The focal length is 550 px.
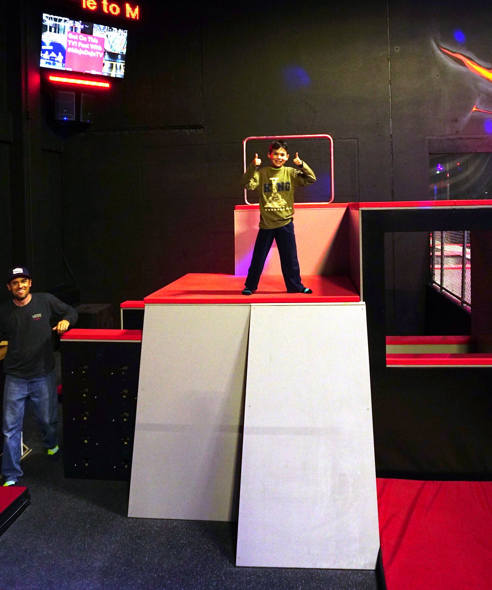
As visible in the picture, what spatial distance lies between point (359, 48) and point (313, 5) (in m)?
0.88

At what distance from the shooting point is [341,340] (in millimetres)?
3525

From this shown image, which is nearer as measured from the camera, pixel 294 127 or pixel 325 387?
pixel 325 387

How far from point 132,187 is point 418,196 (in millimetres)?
4082

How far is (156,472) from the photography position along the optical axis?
353 centimetres

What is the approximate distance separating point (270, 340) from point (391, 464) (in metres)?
1.24

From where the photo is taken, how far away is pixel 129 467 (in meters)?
3.92

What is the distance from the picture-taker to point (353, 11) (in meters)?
7.64

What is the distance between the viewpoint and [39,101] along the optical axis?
748cm

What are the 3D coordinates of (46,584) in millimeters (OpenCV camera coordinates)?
(-1027, 1490, 2857)

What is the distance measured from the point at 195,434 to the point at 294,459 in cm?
67

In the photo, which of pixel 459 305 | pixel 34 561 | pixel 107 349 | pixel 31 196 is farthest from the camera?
pixel 31 196

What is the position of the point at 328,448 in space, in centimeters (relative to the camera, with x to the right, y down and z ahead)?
(49, 91, 328)

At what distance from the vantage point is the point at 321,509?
3.15m

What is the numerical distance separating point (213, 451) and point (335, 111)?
570cm

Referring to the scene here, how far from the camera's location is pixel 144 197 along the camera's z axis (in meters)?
8.07

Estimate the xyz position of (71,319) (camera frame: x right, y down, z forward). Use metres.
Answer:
(-1.34, 0.19, 4.25)

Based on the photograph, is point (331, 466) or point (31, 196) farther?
point (31, 196)

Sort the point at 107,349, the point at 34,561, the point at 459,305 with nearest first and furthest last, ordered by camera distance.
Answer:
the point at 34,561 → the point at 107,349 → the point at 459,305

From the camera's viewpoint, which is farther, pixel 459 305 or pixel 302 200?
pixel 302 200

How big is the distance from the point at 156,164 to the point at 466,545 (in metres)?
6.44

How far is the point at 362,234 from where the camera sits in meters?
3.81

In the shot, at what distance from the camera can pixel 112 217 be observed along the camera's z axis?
26.8 ft
